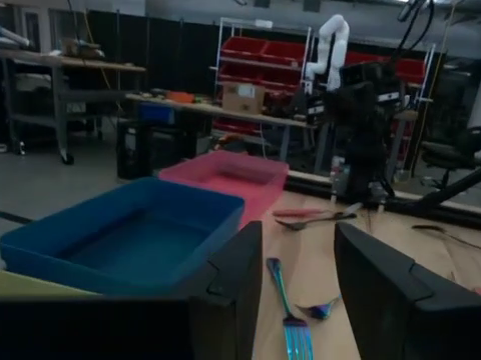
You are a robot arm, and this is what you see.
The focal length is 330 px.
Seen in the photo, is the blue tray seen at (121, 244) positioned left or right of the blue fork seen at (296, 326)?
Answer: left
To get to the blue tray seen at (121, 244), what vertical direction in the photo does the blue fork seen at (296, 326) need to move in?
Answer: up
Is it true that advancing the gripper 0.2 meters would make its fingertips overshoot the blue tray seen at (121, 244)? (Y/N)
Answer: N
